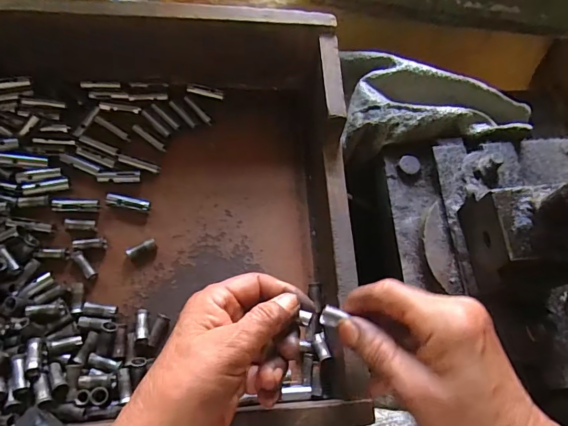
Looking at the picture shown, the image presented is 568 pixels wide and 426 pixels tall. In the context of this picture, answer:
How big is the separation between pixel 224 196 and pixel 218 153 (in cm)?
4.5

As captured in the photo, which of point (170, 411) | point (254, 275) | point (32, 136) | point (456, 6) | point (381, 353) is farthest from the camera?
point (456, 6)

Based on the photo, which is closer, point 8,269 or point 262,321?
point 262,321

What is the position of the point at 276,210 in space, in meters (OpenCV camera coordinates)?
(-0.007, -0.002, 0.396)

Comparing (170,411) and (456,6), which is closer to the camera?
(170,411)

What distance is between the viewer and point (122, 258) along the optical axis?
0.356 metres

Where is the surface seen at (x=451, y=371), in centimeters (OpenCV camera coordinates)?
(8.6, 8.2, 21.6)

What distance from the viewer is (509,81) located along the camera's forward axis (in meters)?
0.659

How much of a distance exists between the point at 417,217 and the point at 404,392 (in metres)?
0.175

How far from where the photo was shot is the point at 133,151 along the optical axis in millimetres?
386

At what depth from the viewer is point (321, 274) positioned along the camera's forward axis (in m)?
0.374

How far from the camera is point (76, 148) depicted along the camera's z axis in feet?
1.243

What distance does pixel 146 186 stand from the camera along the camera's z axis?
37.9 centimetres

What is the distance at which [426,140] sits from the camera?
1.264ft

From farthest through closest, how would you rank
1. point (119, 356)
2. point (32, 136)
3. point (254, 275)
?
point (32, 136)
point (119, 356)
point (254, 275)

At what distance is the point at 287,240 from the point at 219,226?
6.4 centimetres

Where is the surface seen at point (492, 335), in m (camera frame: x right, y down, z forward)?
(0.115, 0.067, 0.230)

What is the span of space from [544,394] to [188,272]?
0.952 feet

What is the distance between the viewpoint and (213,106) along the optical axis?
0.417 meters

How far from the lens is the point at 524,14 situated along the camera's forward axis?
1.619 feet

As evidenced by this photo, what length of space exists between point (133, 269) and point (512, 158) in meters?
0.343

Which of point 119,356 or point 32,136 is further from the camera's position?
point 32,136

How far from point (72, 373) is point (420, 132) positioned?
0.347 metres
